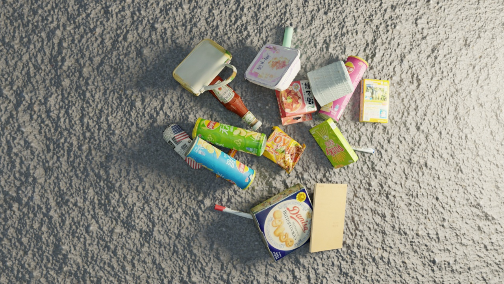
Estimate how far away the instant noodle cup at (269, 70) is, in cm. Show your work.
Edge pixels: (253, 59), (297, 74)
True size: about 14.0 cm
Size in pixels = sqrt((297 - 253)^2 + (74 - 59)^2) = 46 px
Focal length: about 360 px
Distance = focal length * true size / size in pixels = 360 * 14.0 / 46 = 109.6 cm
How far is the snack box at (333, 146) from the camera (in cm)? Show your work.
Edge pixels: (319, 123), (348, 164)
True size: about 15.8 cm
Size in pixels = sqrt((348 - 319)^2 + (164 - 123)^2) = 50 px
Distance = focal length * true size / size in pixels = 360 * 15.8 / 50 = 113.8 cm
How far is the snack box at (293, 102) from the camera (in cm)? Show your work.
Edge pixels: (293, 81), (302, 121)
True size: about 13.0 cm
Size in pixels = sqrt((302 - 293)^2 + (121 - 81)^2) = 41 px
Distance = focal length * true size / size in pixels = 360 * 13.0 / 41 = 114.1 cm
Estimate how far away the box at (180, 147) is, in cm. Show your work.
Edge pixels: (165, 129), (201, 167)
True size: about 16.1 cm
Size in pixels = sqrt((201 - 165)^2 + (167 - 129)^2) = 52 px
Distance = focal length * true size / size in pixels = 360 * 16.1 / 52 = 111.5 cm
